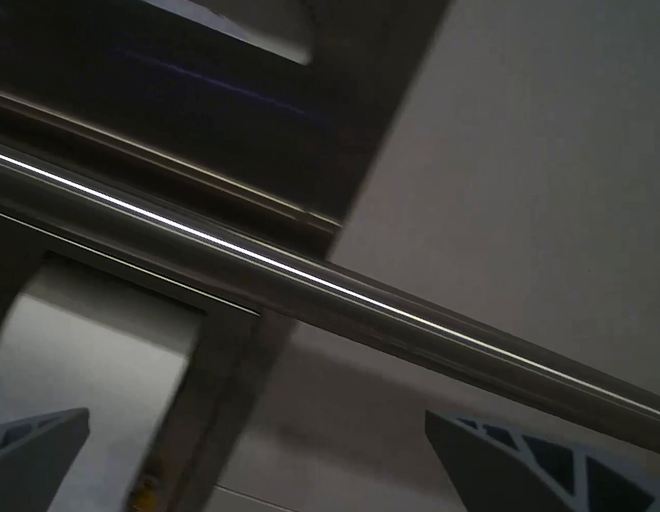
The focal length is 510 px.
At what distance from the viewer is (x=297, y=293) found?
276mm

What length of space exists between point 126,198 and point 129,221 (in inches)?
0.52

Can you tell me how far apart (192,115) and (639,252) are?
318mm

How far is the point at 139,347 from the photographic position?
31.8 cm

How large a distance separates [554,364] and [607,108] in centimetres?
16.4

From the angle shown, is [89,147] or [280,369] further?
[280,369]

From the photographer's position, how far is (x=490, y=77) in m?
0.306

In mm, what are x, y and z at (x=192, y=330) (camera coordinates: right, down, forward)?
(-94, 52, 341)

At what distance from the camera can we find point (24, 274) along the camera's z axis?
13.04 inches

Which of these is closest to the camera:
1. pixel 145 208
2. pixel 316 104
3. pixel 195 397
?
pixel 145 208

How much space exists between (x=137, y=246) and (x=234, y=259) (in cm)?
5.4

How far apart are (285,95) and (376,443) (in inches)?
11.00

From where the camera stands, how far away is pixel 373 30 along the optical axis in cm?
28.8

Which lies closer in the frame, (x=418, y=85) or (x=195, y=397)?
(x=418, y=85)

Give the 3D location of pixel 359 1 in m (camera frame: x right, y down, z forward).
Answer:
(0.018, -0.143, 0.281)

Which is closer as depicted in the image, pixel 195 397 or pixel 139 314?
pixel 139 314

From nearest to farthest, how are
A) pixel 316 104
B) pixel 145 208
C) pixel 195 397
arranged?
pixel 145 208 < pixel 316 104 < pixel 195 397

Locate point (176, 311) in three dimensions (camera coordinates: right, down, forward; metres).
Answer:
(-0.106, 0.038, 0.342)

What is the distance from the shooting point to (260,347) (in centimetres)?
36.0

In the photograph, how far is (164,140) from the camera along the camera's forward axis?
316mm

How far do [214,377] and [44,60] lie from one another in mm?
249

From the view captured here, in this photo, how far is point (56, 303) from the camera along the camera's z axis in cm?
31.0

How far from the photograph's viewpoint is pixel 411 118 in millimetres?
313
